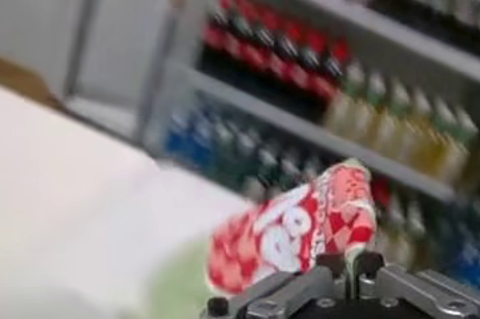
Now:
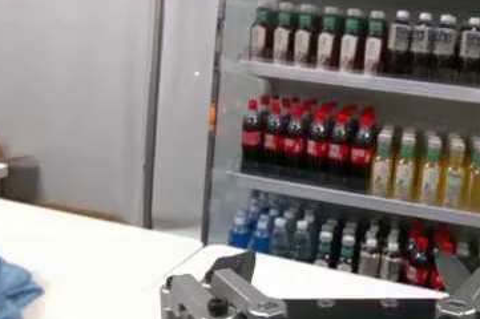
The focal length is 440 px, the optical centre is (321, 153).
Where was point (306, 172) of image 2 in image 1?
[264, 88]
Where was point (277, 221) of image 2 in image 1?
[221, 132]
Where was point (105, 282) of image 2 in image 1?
[40, 193]
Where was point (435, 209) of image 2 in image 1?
[382, 159]
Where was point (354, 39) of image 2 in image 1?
out of view
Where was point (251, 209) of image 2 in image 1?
[193, 109]
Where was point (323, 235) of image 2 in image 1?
[265, 156]
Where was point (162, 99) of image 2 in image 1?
out of view
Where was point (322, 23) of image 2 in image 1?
out of view
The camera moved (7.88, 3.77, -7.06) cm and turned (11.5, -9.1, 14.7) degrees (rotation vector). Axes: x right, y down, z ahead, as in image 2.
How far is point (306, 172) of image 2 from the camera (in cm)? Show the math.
Same point in image 1: (264, 88)
Lens distortion: small
With the camera's turn undone = (264, 88) rotated by (-11.5, 9.1, -14.7) degrees = (331, 184)
Disparity in x = 331 − 306 = 25 px
Pixels from centre = 331 − 321 = 10 px
Depth = (focal length × move right − pixels from centre × move ahead) / disparity = (440 × 7.88 − 10 × (-7.06)) / 25 = (3467.2 − (-70.6)) / 25 = 3537.8 / 25 = 141.5 cm
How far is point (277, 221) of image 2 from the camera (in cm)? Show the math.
Same point in image 1: (221, 132)
Lens distortion: small
With the camera's turn undone = (221, 132) rotated by (-11.5, 9.1, -14.7) degrees = (300, 237)
Disparity in x = 300 − 277 = 23 px
Pixels from centre = 300 − 321 = -21 px
Depth = (focal length × move right − pixels from centre × move ahead) / disparity = (440 × 7.88 − (-21) × (-7.06)) / 23 = (3467.2 − 148.26) / 23 = 3318.94 / 23 = 144.3 cm
